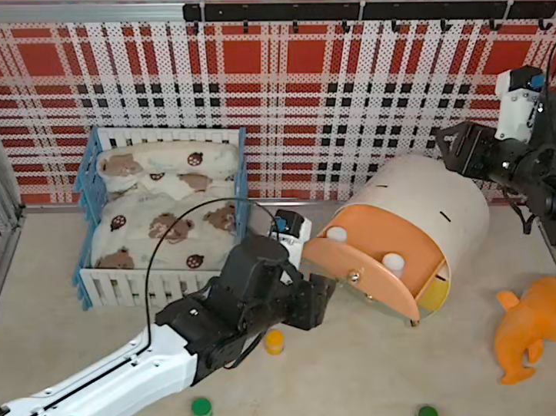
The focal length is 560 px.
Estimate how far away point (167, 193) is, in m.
1.14
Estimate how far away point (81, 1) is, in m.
0.92
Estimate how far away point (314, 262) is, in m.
0.91
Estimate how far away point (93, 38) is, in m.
0.98
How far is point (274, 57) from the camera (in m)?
1.02
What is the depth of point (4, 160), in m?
1.21
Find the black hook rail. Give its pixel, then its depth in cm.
(194, 14), 89.8 cm
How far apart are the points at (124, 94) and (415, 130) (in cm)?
58.7
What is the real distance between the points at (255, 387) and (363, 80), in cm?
59.9
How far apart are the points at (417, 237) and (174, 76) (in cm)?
53.7
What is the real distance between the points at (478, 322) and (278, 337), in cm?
37.9
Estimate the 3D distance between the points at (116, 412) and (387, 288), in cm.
45.6
